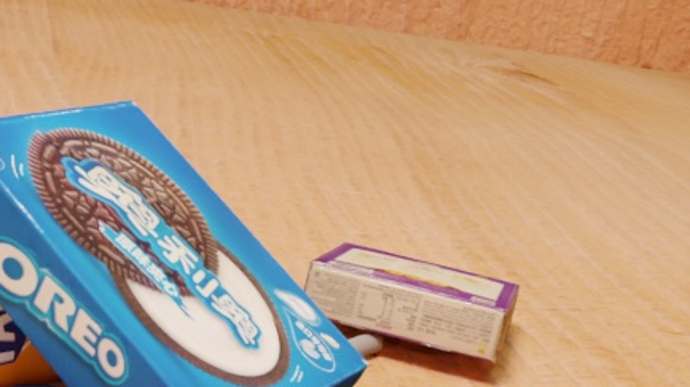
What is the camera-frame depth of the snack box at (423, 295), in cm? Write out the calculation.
Edges: (306, 276), (508, 323)
Actual size parallel to the image plane ≈ 15.5 cm
Size in the image = √((508 − 306)² + (323 − 276)²) = 207 px
Focal length ≈ 1460 px
Depth = focal length × actual size ÷ size in the image = 1460 × 15.5 ÷ 207 = 109.3 cm
